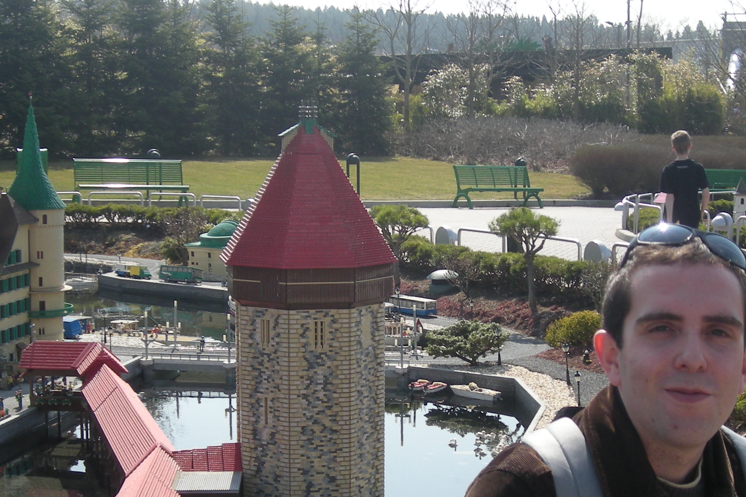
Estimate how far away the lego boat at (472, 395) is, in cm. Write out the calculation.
Edges: (450, 390), (501, 396)
Actual size ≈ 33.9 cm
Size in pixels = √((501 - 450)² + (396 - 390)²) = 51 px
Focal length ≈ 1380 px
Distance from the camera = focal length · actual size / size in pixels = 1380 · 33.9 / 51 = 917.3 cm
